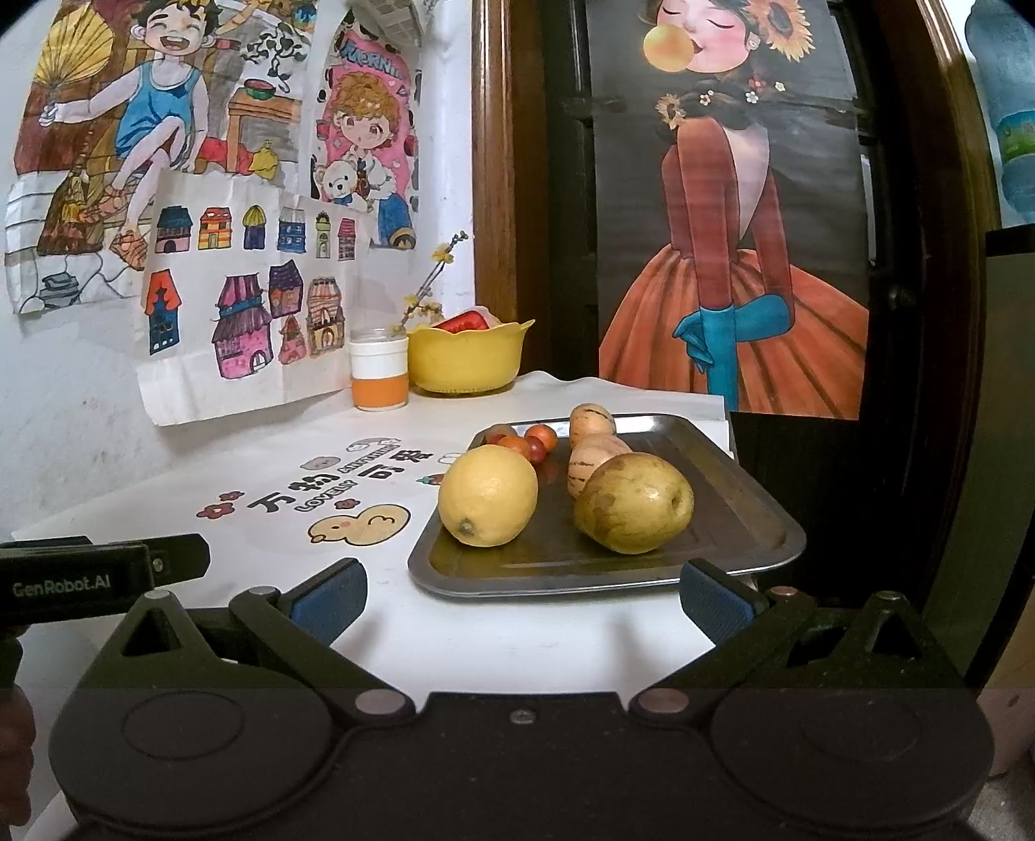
> Which has the lower depth value, the yellow bowl or the yellow lemon? Use a full sentence.
Looking at the yellow bowl and the yellow lemon, what sits nearer the lens is the yellow lemon.
> What's the yellow lemon's width? Tell me briefly.
The yellow lemon has a width of 5.2cm.
> Depth check: which is nearer the camera, the poster or the yellow-green pear? Use a full sentence.
Out of the poster and the yellow-green pear, closest to the camera is the yellow-green pear.
